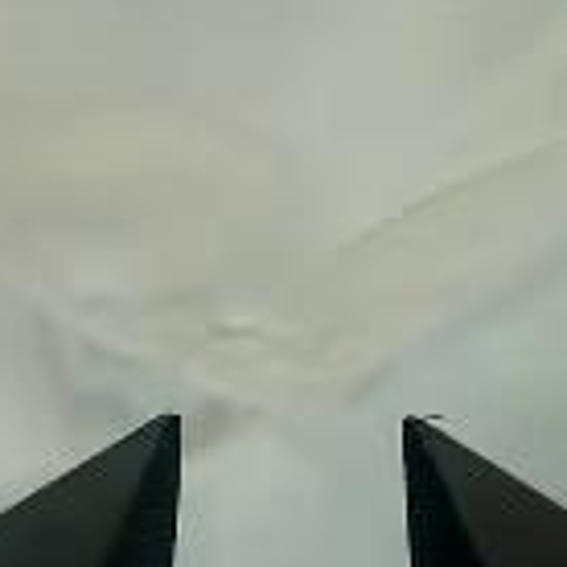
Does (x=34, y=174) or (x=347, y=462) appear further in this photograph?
(x=347, y=462)

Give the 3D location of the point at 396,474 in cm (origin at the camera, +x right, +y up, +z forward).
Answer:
(3.1, -5.2, 26.6)

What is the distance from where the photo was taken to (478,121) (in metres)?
0.216

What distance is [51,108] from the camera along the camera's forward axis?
19.1cm

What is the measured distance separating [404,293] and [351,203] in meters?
0.030

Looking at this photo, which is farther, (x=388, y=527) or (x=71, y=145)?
(x=388, y=527)

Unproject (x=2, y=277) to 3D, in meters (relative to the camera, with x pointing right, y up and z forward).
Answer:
(-0.059, 0.001, 0.208)

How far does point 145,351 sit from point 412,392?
0.071 m

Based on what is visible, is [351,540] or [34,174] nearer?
[34,174]

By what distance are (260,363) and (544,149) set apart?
8.3 cm

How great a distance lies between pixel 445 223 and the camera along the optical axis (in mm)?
228

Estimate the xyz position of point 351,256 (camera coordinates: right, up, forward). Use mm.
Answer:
(16, 6, 227)

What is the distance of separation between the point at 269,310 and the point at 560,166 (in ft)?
0.247

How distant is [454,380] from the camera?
10.01 inches

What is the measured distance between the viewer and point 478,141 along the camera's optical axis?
219mm

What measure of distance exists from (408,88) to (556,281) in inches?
2.75

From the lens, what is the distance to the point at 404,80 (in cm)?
20.6

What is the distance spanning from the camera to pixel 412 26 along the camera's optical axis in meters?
0.200

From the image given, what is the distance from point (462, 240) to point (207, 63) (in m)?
0.076

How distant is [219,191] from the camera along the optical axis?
0.209m

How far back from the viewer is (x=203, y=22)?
0.189 meters
